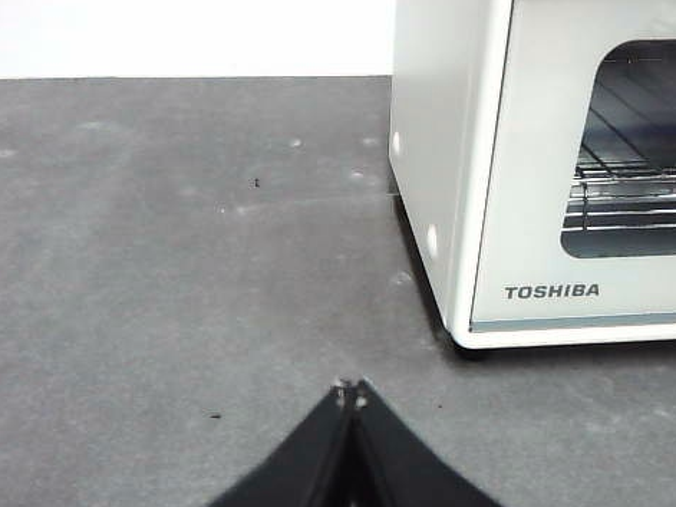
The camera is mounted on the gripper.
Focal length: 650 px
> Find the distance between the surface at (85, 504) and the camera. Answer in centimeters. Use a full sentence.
From the viewpoint of this photo, the surface at (85, 504) is 23.0 centimeters away.
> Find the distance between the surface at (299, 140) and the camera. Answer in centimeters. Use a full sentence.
From the viewpoint of this photo, the surface at (299, 140) is 53.1 centimeters away.
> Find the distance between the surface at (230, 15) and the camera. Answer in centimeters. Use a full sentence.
From the viewpoint of this photo, the surface at (230, 15) is 66.2 centimeters away.
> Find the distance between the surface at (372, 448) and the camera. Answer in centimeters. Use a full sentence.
From the viewpoint of this photo, the surface at (372, 448) is 9.9 centimeters away.
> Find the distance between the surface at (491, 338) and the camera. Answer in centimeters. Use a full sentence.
From the viewpoint of this photo, the surface at (491, 338) is 26.7 centimeters away.
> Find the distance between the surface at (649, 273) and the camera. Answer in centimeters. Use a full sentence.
From the viewpoint of this photo, the surface at (649, 273) is 25.7 centimeters away.
